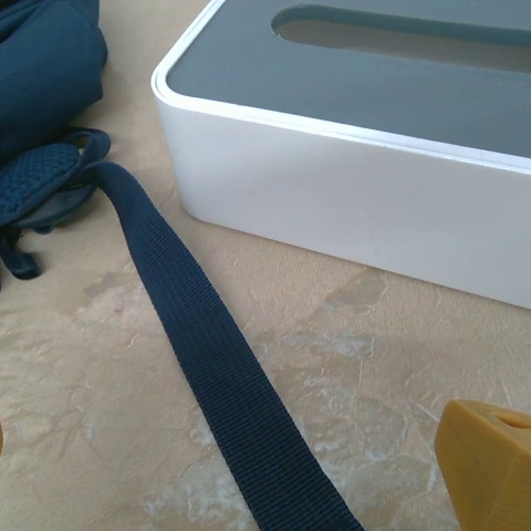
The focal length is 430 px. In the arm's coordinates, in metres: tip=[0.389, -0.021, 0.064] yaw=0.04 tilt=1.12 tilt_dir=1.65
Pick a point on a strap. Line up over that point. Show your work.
Strap: at (196, 366)
Spot straight below the gripper: (236, 473)
Gap right in the picture ≈ -0.013 m
Gap up in the picture ≈ 0.034 m
Picture right, in the arm's axes = (cos(yaw), sin(yaw)) = (cos(0.04), sin(0.04)) = (0.999, 0.040)
Picture up, in the arm's axes = (-sin(yaw), cos(yaw)) = (-0.040, 0.999)
Move = gap right · picture right + gap up · picture up = -0.013 · (0.999, 0.040) + 0.034 · (-0.040, 0.999) = (-0.014, 0.033) m
New position = tip + move = (0.389, -0.021) + (-0.014, 0.033) = (0.375, 0.012) m
Distance to move = √((-0.014)² + 0.033²) = 0.036 m
Lined up before moving (within 0.02 m)? 0.036 ≥ 0.02, so no
